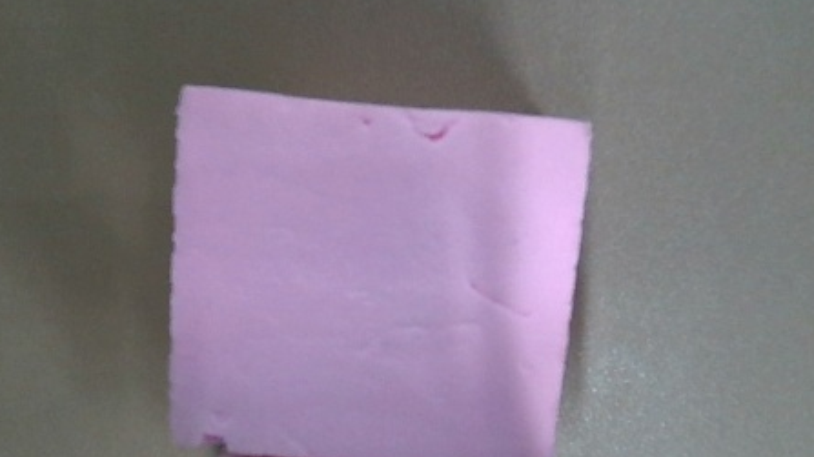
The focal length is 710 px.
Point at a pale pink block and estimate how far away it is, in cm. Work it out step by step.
Position in the image: (377, 255)
Edges: (173, 269), (571, 305)
Size in the image = sqrt((571 - 173)^2 + (305 - 269)^2) = 400 px
Actual size: about 6.3 cm
Depth = focal length * actual size / size in the image = 710 * 6.3 / 400 = 11.2 cm
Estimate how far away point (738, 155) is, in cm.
16.3
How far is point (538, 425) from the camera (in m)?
0.113
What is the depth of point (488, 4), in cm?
16.0
